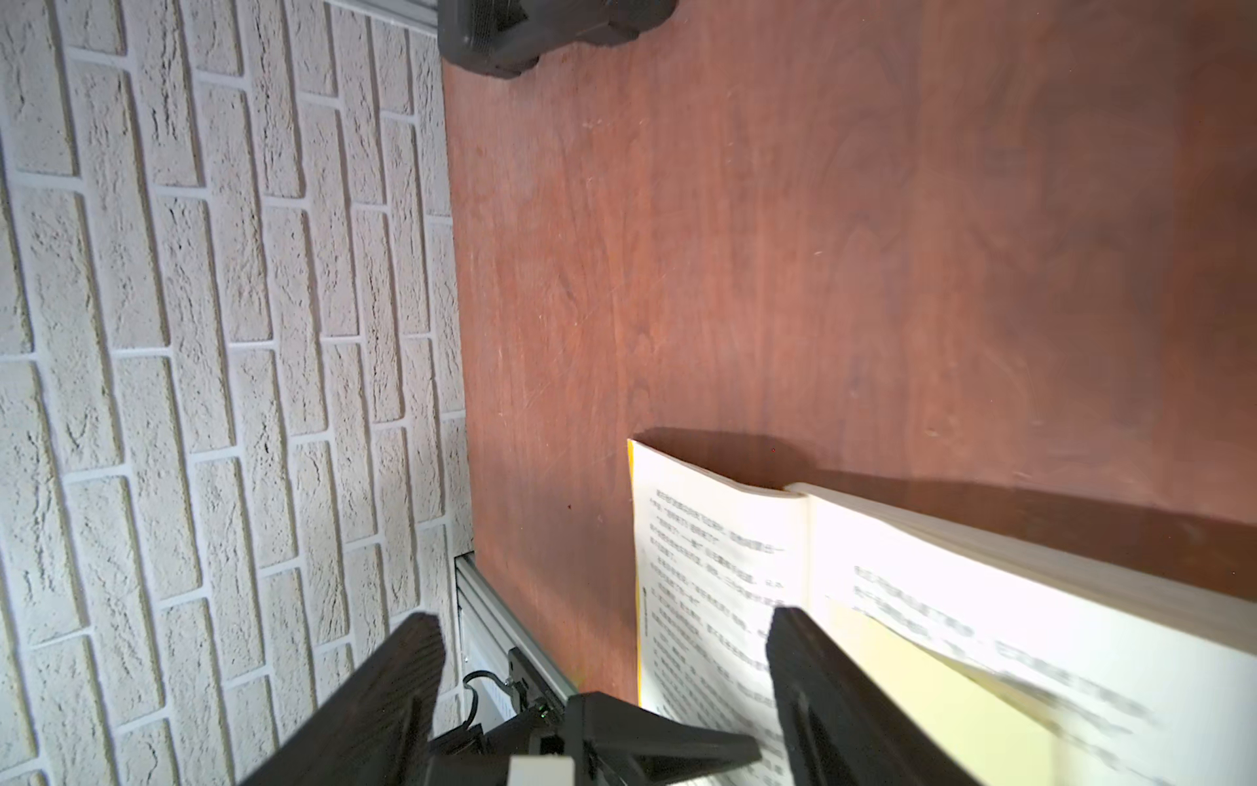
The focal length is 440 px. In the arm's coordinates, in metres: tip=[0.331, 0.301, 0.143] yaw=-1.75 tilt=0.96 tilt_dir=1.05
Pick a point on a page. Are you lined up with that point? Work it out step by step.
Page: at (717, 533)
Going straight down, the gripper lands at: (891, 482)
Offset right in the image ~ -0.082 m
Offset up in the image ~ -0.054 m
Image right, in the arm's axes = (cos(yaw), sin(yaw)) = (cos(-1.75), sin(-1.75)) = (-0.178, -0.984)
Image up, in the arm's axes = (-sin(yaw), cos(yaw)) = (0.984, -0.178)
Move = offset right * image right + offset up * image up = -0.082 * (-0.178, -0.984) + (-0.054) * (0.984, -0.178) = (-0.039, 0.090) m
Target = tip + move = (0.331, 0.301) + (-0.039, 0.090) = (0.292, 0.391) m
Length of the move = sqrt((-0.039)**2 + 0.090**2) = 0.098 m
Lined up (within 0.02 m)? 0.098 >= 0.02, so no
